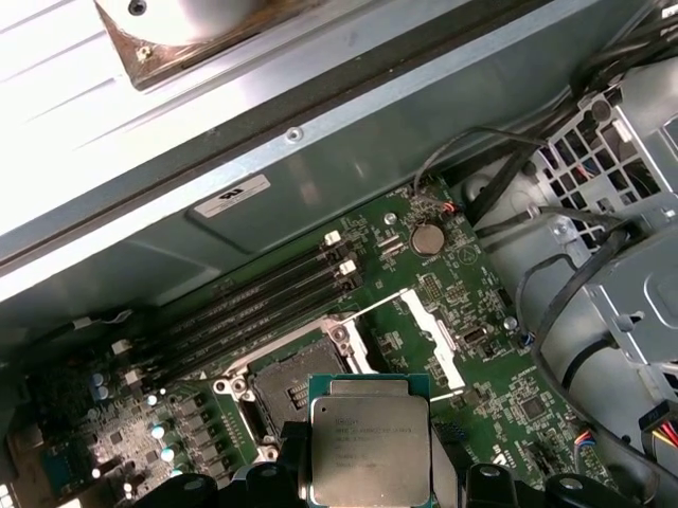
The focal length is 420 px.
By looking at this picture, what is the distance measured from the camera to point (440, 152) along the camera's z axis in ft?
0.785

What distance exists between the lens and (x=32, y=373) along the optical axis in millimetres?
266

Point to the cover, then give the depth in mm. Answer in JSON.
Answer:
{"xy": [442, 344], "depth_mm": 261}

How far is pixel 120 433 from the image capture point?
265 mm

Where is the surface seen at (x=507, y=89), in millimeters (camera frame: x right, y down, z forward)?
(82, -83, 201)

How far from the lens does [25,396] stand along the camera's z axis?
0.234m

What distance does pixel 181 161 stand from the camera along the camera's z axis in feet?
0.420

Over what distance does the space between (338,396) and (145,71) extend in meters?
0.285

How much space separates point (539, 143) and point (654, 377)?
0.165 m

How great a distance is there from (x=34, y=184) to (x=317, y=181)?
9.60 inches

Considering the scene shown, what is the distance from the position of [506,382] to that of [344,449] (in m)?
0.156

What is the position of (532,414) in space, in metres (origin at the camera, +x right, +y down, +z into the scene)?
(0.119, 0.095, 0.256)

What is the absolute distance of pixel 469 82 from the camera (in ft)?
0.552

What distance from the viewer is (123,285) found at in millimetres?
207

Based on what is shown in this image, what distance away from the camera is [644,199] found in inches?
8.17

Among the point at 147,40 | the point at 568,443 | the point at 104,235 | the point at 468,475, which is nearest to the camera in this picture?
the point at 468,475

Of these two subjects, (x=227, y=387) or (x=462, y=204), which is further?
(x=462, y=204)

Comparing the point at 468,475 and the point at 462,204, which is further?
the point at 462,204
